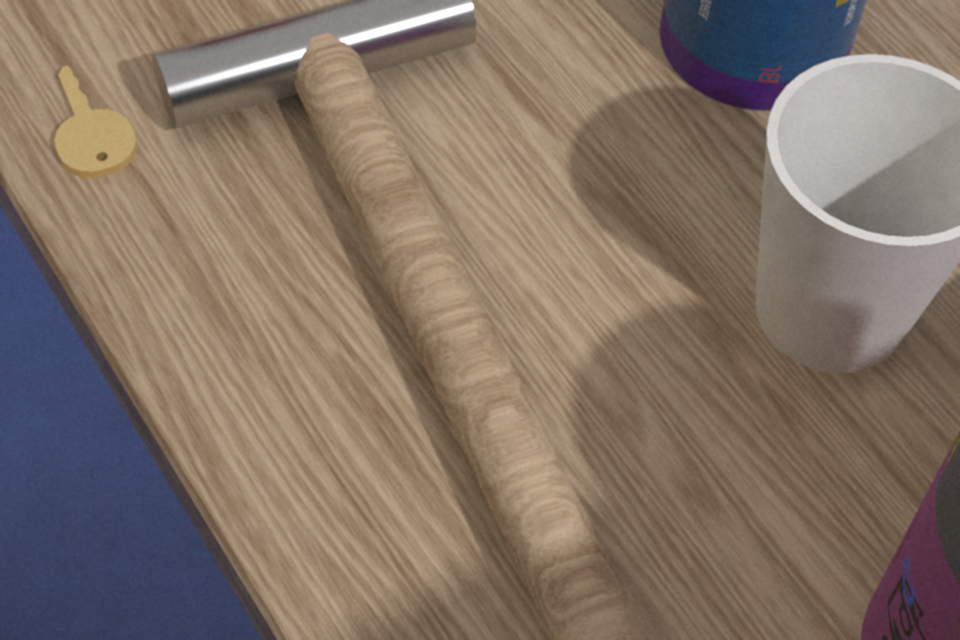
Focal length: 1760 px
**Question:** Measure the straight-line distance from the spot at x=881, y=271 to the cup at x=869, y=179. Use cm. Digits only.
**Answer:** 6.7

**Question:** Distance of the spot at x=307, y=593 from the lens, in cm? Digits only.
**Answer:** 51.3

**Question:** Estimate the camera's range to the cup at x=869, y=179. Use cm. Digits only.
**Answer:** 55.9

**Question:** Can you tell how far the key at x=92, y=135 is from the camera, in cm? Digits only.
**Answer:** 60.0

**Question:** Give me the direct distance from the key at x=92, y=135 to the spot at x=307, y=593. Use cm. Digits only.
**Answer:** 18.6

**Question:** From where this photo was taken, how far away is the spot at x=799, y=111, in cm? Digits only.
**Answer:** 52.6

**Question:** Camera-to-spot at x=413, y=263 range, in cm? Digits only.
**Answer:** 55.0

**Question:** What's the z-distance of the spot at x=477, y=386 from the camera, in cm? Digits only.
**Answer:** 52.5

